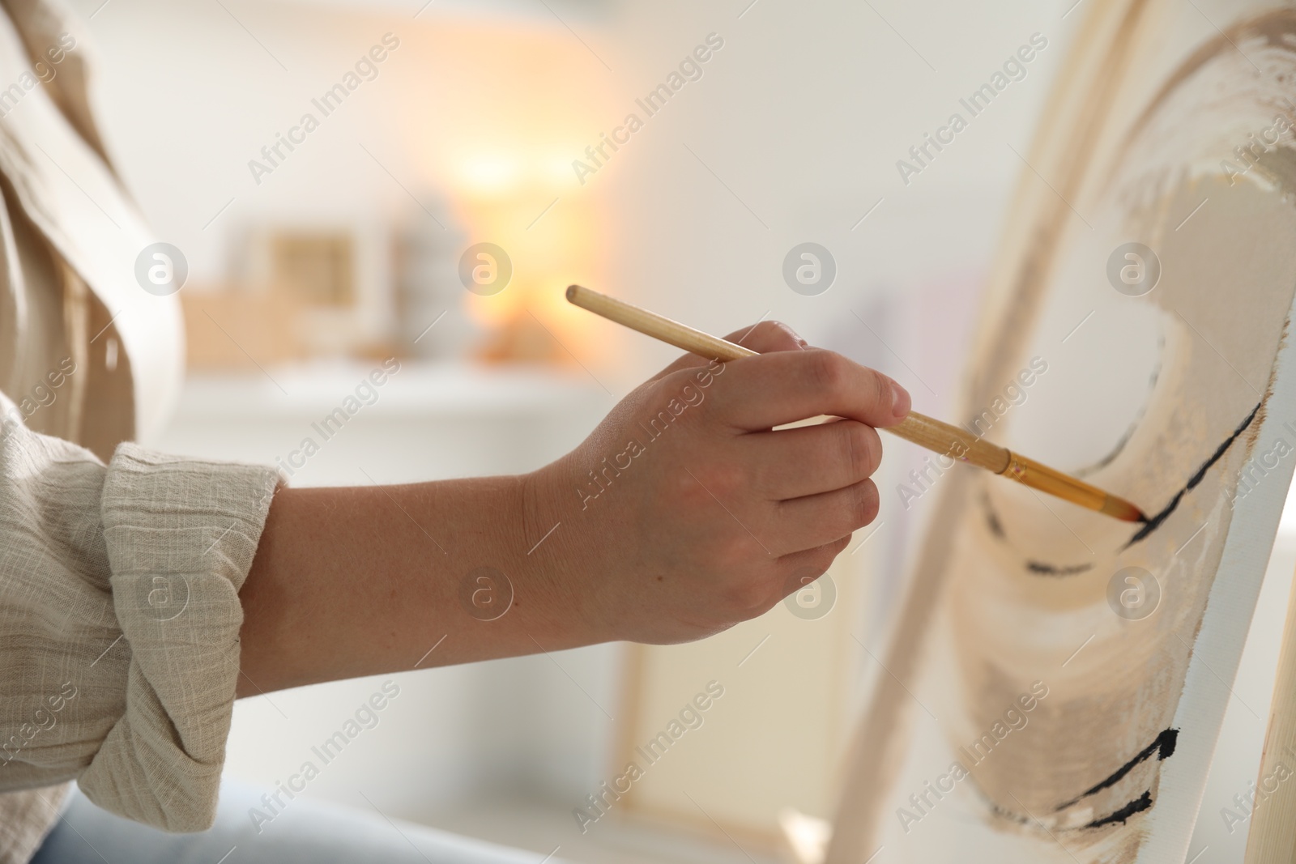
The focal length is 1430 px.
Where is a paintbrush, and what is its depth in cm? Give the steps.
Position in the image: (905, 429)
Edges: (567, 293), (1146, 518)
Size in pixels = √((1146 − 567)² + (518 − 293)²) = 621 px
Physical size ≈ 20.6 cm
Distance from the camera = focal length × physical size ÷ size in pixels = 1430 × 20.6 ÷ 621 = 47.4 cm
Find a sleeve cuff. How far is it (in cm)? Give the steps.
Position in the image: (176, 628)
Edges: (159, 825), (189, 460)
Size in pixels = √((189 − 159)² + (825 − 460)²) = 366 px
Physical size ≈ 11.2 cm
Distance from the camera = focal length × physical size ÷ size in pixels = 1430 × 11.2 ÷ 366 = 43.8 cm
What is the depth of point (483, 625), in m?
0.467
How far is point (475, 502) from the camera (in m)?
0.469
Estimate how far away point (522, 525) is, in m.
0.464
